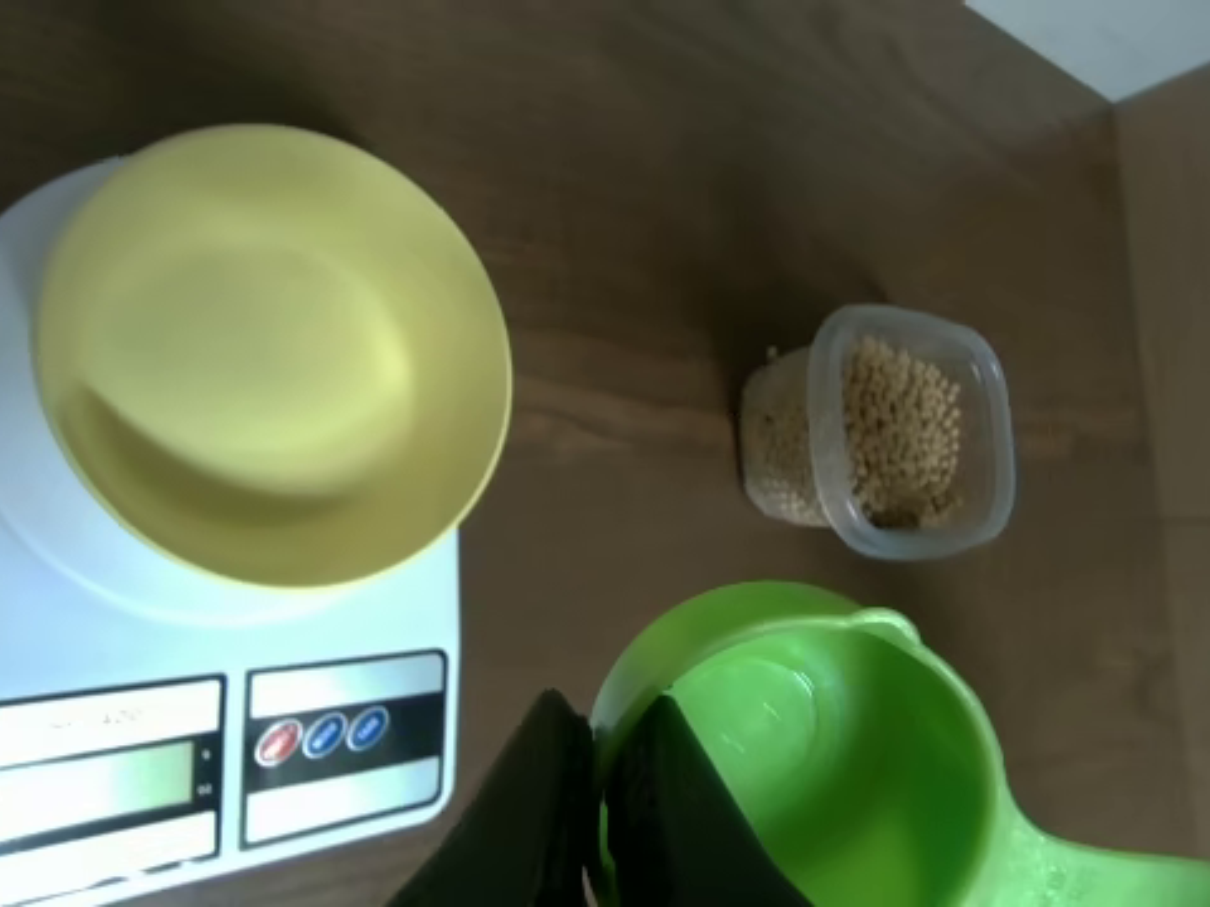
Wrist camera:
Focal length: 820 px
Would cropping away the right half of the photo leave the part of the white scale @ (23, 731) in it?
yes
To set a sponge in the same half of the image as the empty green scoop @ (820, 754), should the robot put it in the right or left half?
right
